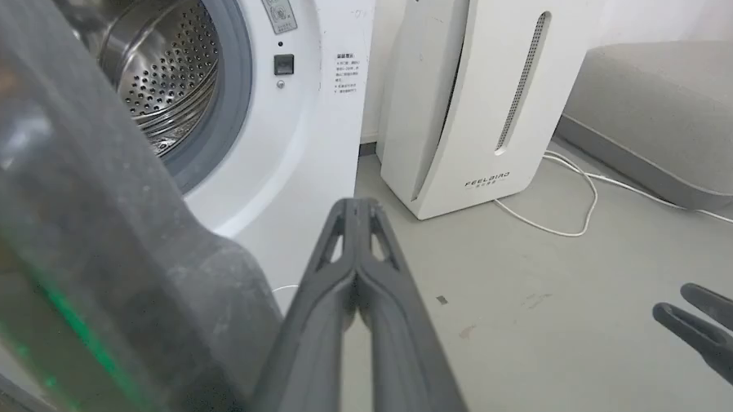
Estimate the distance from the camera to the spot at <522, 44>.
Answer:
27.8 in
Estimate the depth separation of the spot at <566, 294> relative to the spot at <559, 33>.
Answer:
4.9 in
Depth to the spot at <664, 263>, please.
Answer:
37.3 in
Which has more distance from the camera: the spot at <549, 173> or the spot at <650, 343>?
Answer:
the spot at <549, 173>
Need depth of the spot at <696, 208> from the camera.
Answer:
42.6 in
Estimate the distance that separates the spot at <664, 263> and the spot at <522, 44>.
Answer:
25.9 in
